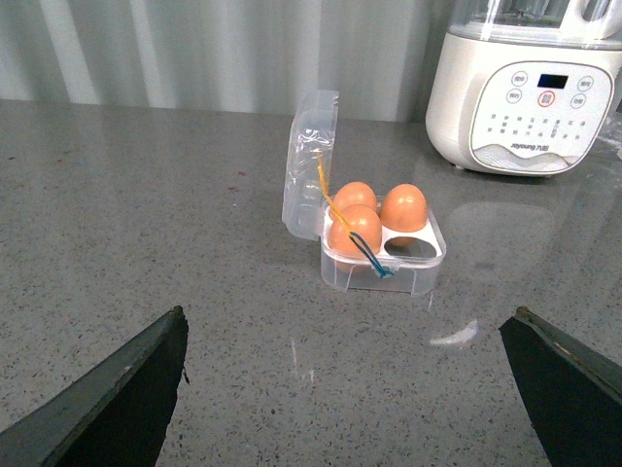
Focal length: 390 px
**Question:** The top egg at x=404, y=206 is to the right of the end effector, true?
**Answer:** yes

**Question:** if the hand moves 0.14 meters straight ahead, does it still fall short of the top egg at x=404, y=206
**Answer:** yes

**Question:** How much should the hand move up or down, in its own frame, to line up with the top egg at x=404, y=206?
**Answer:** down: 0.072 meters

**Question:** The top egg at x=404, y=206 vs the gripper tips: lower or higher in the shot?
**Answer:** higher

